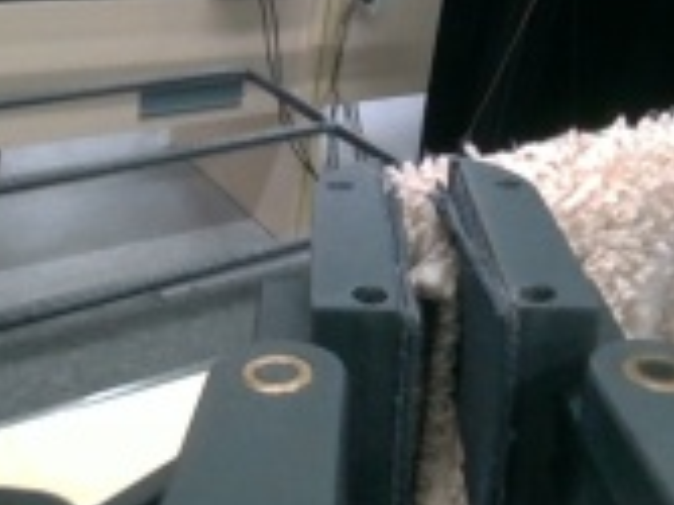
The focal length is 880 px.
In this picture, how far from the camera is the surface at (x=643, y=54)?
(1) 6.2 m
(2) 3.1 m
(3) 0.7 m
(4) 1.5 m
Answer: 4
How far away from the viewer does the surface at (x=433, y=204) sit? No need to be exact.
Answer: 0.1 m
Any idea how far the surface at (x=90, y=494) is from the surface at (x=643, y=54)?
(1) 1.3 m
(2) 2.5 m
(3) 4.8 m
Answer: 1
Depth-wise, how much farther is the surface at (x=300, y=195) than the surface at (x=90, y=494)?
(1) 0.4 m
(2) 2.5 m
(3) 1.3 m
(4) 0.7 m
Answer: 3
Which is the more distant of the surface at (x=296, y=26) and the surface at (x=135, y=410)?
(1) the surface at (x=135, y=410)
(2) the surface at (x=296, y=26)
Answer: 2
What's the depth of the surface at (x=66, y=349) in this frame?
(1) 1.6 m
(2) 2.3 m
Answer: 1
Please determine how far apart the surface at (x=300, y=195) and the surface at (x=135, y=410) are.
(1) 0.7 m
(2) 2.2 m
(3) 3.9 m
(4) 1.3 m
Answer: 4
